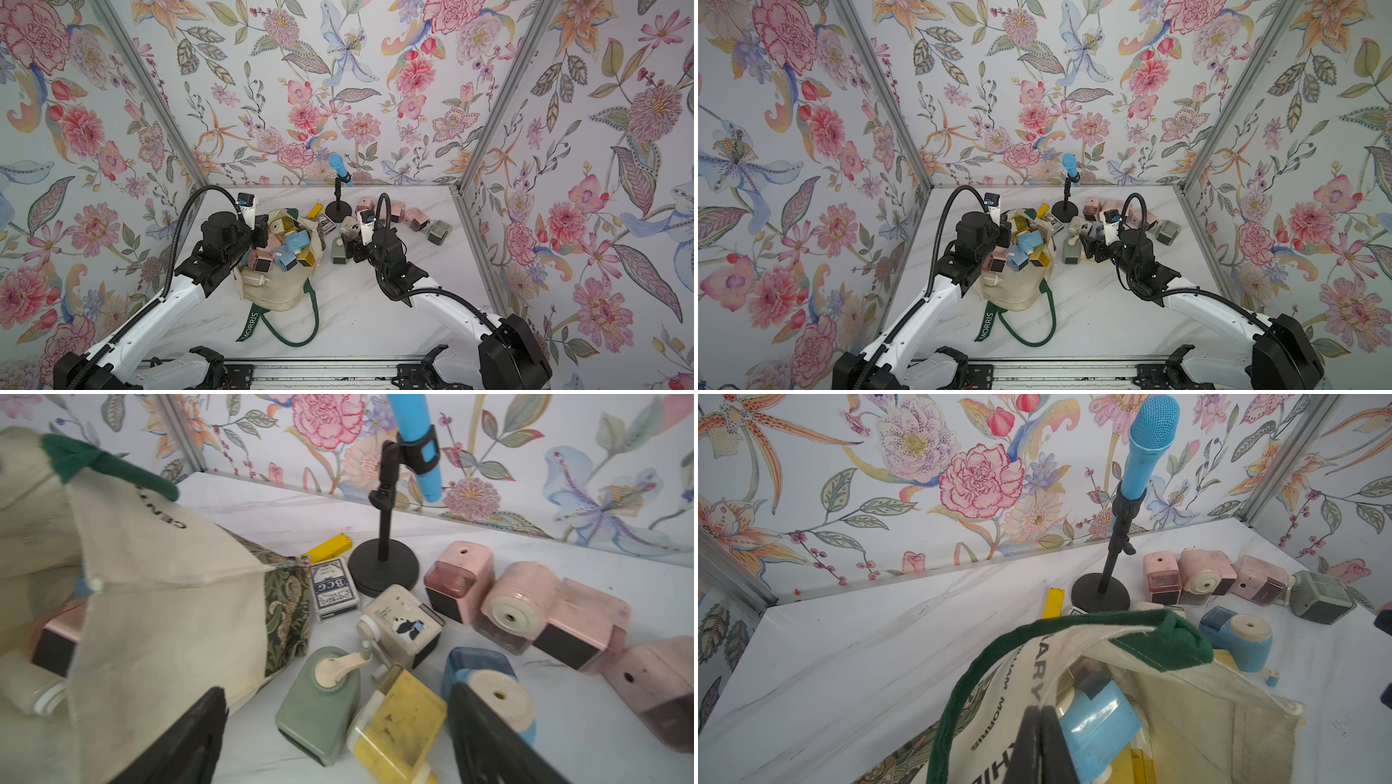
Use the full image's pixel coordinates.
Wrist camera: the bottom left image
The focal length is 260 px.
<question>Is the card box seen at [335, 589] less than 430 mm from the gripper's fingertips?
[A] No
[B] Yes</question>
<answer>B</answer>
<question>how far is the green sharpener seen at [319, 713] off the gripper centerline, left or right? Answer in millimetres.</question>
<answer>13 mm to the left</answer>
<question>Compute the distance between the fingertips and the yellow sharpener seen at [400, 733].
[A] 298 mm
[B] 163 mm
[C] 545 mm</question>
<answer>B</answer>
